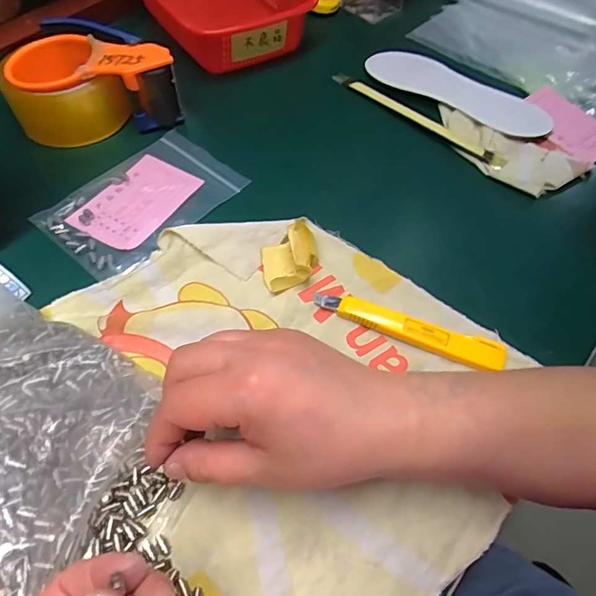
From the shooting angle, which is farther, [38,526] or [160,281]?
[160,281]

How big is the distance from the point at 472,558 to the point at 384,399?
0.105 meters

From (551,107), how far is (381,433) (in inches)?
17.55

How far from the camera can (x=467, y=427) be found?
0.217 m

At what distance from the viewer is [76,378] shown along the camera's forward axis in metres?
0.276

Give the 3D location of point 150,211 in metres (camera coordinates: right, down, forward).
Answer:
(-0.122, -0.071, 0.379)

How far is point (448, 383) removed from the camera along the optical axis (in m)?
0.233

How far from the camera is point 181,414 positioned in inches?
8.12

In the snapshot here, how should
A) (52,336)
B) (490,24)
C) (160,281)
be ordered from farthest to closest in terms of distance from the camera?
(490,24), (160,281), (52,336)

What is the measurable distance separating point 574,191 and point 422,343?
25.1cm

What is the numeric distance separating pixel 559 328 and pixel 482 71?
0.312 m

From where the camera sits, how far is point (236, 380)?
200 millimetres

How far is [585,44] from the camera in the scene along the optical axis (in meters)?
0.590

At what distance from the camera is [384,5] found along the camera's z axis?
606 millimetres

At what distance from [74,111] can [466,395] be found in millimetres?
398

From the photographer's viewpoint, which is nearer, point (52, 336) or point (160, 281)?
point (52, 336)

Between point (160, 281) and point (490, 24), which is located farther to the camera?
point (490, 24)

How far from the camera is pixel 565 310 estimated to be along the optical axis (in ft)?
1.435

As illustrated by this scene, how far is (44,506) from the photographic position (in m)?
0.240

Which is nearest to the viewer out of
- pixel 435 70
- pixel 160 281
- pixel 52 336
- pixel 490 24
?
pixel 52 336

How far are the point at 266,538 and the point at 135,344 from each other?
0.486ft

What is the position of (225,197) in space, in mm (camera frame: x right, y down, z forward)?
(-62, -86, 391)

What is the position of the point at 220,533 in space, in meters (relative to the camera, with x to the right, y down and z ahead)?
(-0.041, 0.126, 0.246)
